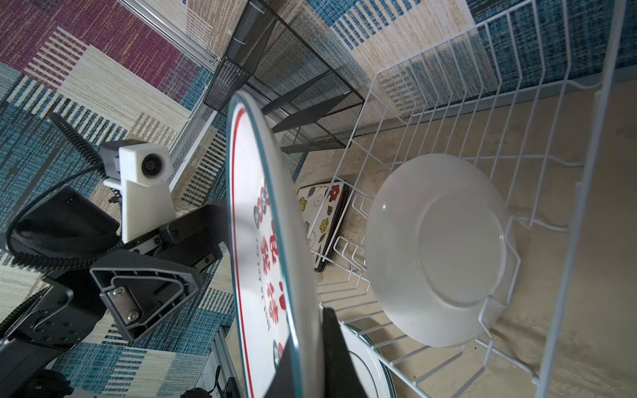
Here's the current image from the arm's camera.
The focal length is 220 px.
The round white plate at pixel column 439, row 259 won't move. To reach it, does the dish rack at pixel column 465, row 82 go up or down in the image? Down
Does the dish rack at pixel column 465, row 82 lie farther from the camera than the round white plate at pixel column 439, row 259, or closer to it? Farther
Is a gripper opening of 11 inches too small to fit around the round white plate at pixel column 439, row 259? No
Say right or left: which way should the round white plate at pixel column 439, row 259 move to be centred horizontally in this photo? Left
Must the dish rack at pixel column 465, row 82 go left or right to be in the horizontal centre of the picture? Left
